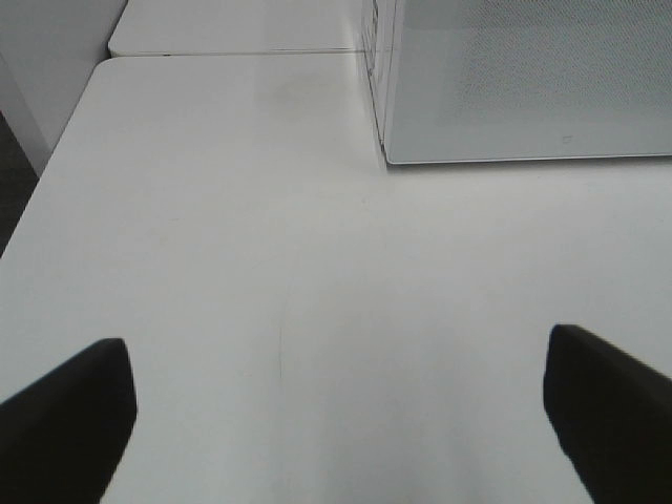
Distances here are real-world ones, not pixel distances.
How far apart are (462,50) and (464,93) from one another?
4.6 cm

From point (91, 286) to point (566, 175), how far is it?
46.6 centimetres

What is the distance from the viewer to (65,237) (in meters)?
0.477

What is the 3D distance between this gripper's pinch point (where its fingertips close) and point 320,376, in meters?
0.276

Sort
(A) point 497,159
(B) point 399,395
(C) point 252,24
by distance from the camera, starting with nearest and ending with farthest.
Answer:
(B) point 399,395 < (A) point 497,159 < (C) point 252,24

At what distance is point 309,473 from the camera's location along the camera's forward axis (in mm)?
339

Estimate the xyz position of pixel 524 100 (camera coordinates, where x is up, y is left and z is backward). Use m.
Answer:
(0.119, -0.176, -0.483)

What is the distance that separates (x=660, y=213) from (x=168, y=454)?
48.0 centimetres

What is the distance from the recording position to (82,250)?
46.8cm

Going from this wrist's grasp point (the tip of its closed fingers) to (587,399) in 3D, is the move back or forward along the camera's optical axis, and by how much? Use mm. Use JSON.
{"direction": "back", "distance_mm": 18}

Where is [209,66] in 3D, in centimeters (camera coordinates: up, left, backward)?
(21.3, 16.3, -68.1)

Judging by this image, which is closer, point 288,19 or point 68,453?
point 68,453

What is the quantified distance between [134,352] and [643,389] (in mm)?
376

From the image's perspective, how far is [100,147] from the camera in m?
0.567

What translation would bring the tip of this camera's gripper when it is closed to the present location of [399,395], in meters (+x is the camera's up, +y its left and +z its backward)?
(-0.088, -0.047, -0.255)

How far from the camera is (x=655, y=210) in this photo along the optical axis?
505mm

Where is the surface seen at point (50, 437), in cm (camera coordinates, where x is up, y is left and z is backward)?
(-3.5, 4.8, -8.9)

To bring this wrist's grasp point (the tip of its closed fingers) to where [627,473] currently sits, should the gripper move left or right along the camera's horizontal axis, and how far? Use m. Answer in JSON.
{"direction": "right", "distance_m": 0.052}

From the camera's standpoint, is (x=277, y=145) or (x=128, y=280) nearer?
(x=128, y=280)

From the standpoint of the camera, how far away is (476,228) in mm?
488

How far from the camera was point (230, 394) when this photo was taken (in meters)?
0.376

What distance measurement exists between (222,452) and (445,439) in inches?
5.93

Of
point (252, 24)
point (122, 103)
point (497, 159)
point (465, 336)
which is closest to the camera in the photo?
point (465, 336)

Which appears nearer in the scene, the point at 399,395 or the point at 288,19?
the point at 399,395

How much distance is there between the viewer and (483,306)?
0.429 m

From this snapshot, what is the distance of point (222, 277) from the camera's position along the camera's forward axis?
44.8 cm

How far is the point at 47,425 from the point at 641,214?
1.770 feet
